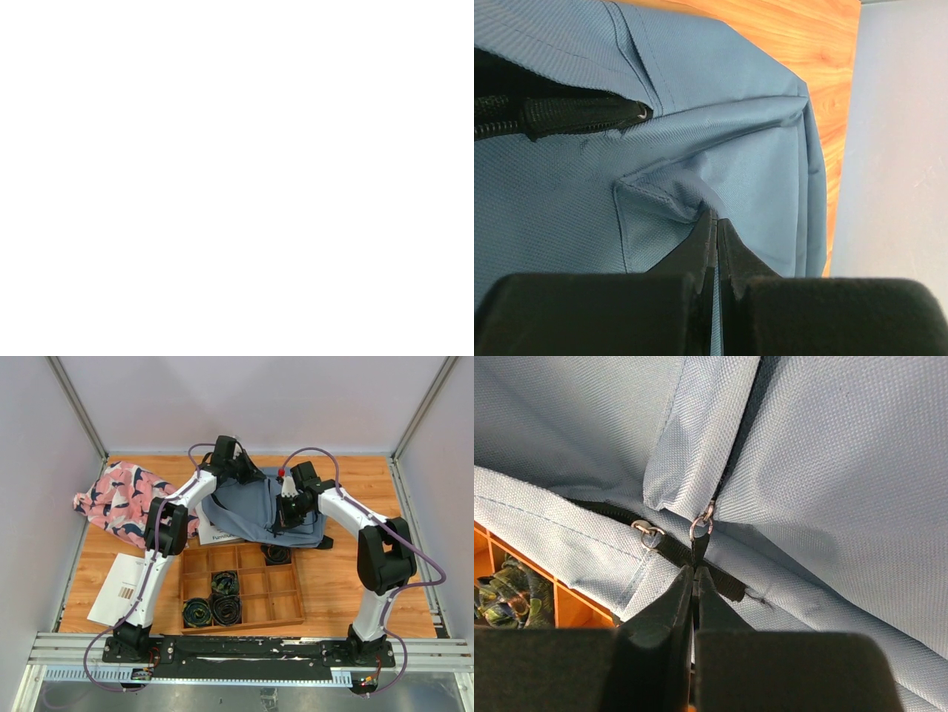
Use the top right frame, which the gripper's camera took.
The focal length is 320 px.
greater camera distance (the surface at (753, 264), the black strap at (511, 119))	The black strap at (511, 119)
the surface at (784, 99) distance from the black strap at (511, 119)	7.9 inches
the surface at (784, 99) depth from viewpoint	10.3 inches
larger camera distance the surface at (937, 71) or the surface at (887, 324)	The surface at (937, 71)
